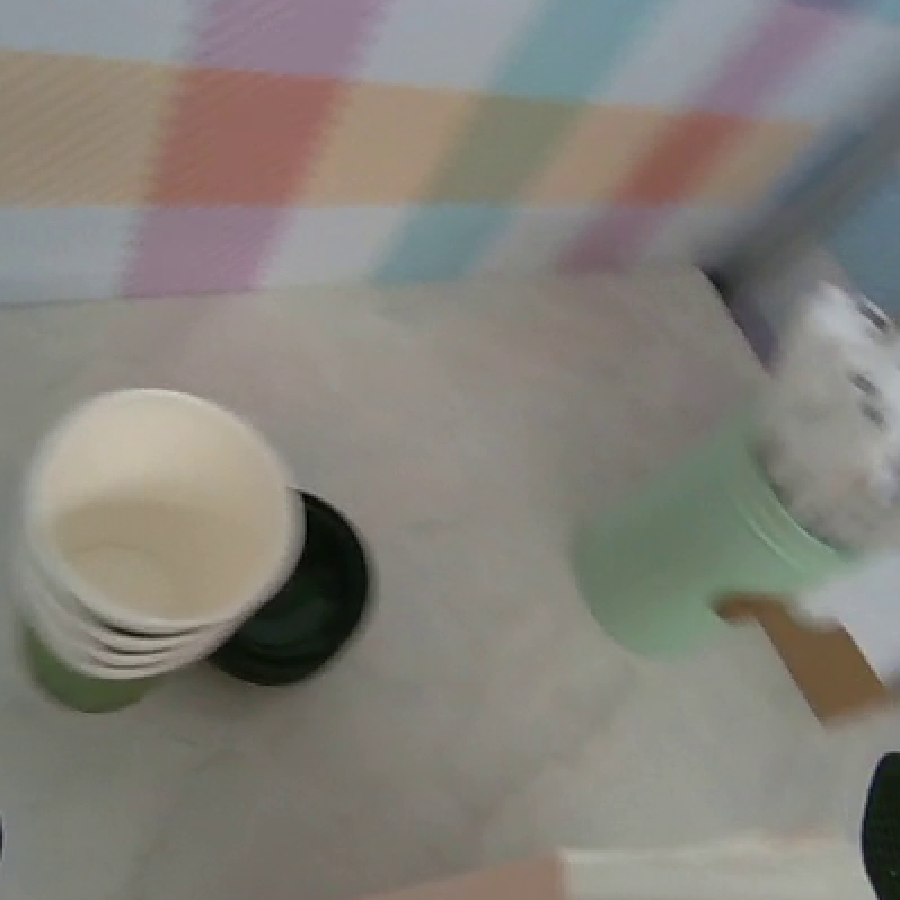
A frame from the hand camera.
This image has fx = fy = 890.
**please estimate depth for the takeout coffee at (154, 522)
Measure in millimeters. No need to be exact.**
368

**What's the sideways correction so the jaws line up with the takeout coffee at (154, 522)? Measure in millimeters. No need to be exact. Positive means right.**
-110

